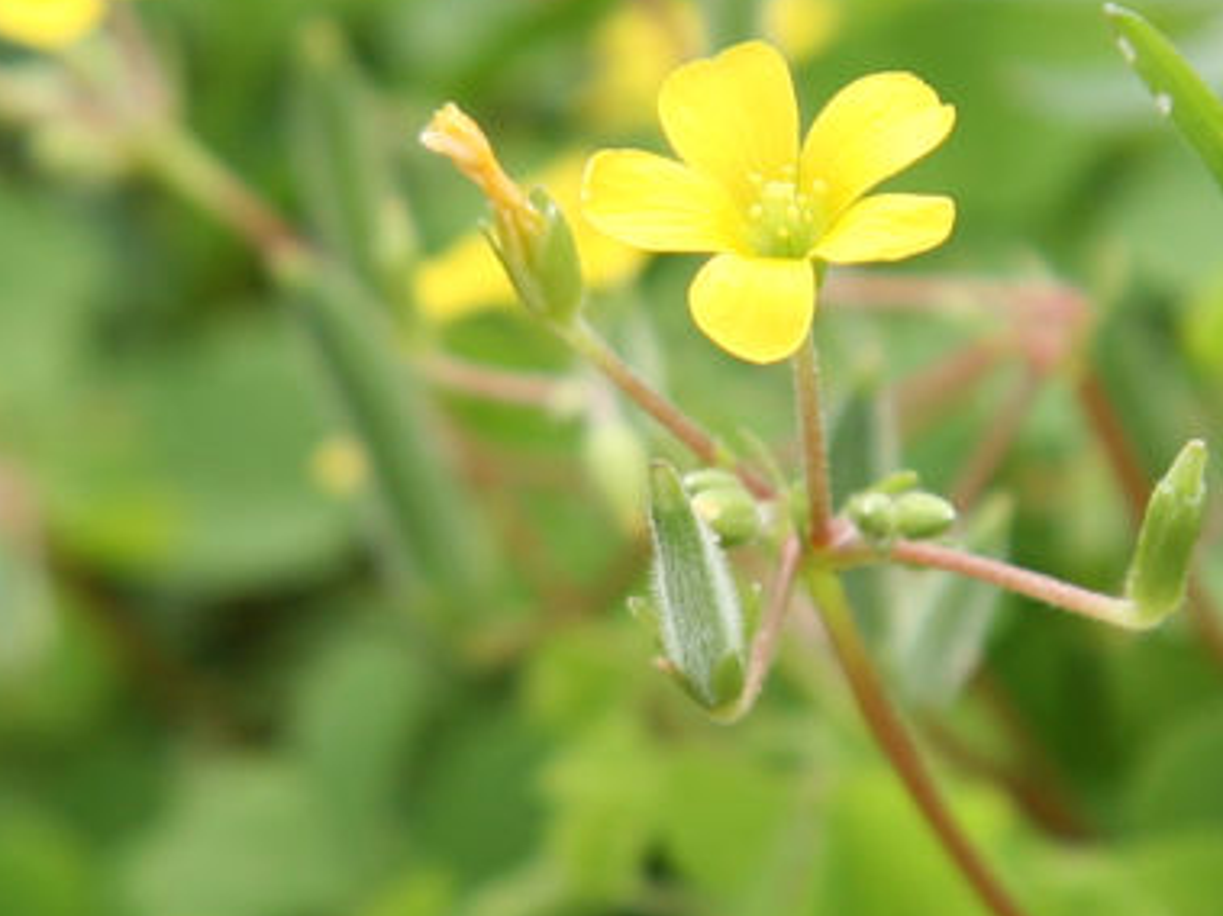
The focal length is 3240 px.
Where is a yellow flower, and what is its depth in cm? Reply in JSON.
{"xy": [772, 191], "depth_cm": 10.6}
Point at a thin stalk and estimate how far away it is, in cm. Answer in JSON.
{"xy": [995, 575], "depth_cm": 10.2}
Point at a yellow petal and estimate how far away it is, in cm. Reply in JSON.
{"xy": [734, 117], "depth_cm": 10.4}
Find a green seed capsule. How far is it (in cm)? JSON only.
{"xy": [695, 598], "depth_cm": 10.0}
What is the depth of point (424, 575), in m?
0.143
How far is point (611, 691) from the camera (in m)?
0.143
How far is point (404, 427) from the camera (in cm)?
13.8
